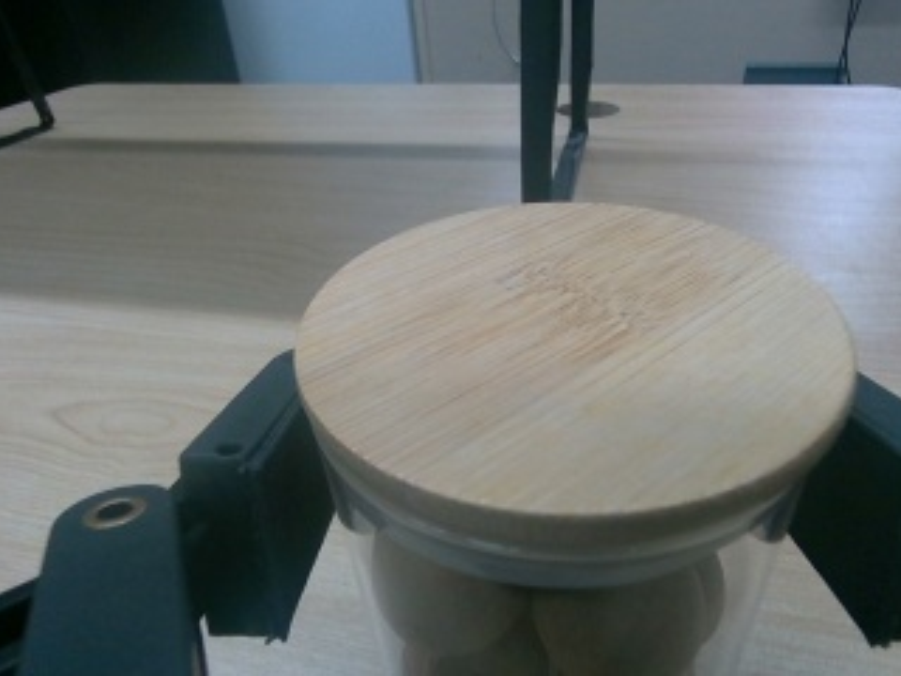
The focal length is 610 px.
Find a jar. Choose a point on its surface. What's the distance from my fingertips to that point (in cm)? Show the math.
Where the fingertips would meet: at (543, 373), depth ≈ 11.2 cm
Jar: at (575, 361), depth ≈ 6.6 cm
Forward = object depth - fingertip depth = 6.6 - 11.2 = -4.6 cm
Right of the fingertips ≈ 0.0 cm
Down from the fingertips ≈ -0.4 cm
Distance = √(forward² + right² + down²) = √((-4.6)² + 0.0² + (-0.4)²) = 4.6 cm
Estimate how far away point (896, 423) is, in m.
0.071
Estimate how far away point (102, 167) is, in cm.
42.3
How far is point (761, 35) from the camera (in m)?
1.360
